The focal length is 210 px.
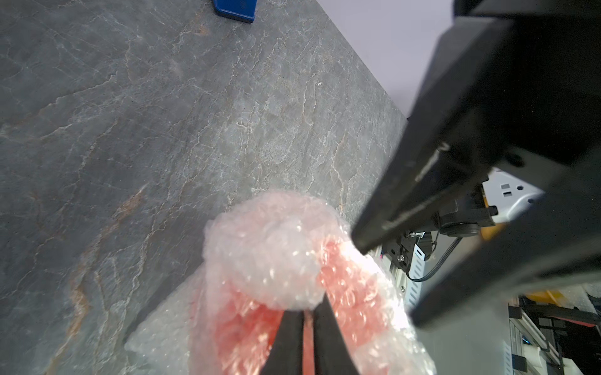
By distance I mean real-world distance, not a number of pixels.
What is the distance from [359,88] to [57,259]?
52.1 centimetres

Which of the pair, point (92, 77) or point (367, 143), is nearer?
point (92, 77)

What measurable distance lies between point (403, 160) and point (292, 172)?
25.0 cm

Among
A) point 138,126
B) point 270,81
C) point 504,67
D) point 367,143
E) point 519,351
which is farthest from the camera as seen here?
point 519,351

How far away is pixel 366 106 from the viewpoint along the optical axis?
0.47m

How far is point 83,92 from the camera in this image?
0.21 metres

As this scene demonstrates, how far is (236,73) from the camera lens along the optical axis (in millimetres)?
308

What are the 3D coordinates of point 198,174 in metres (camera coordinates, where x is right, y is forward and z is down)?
(-0.119, 0.243, -0.012)

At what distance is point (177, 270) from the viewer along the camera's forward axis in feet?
0.68

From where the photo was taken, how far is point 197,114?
0.856ft

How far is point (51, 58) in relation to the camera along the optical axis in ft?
0.66

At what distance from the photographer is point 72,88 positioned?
0.20m

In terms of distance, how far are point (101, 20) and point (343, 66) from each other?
40.2 cm

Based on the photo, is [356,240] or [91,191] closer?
[356,240]

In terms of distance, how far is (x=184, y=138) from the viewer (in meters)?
0.24

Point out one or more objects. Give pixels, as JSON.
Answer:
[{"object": "bubble wrap", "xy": [270, 247]}]

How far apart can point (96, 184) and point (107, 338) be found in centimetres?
12.4

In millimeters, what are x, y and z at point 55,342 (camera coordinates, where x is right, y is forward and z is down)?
(-184, 157, 110)
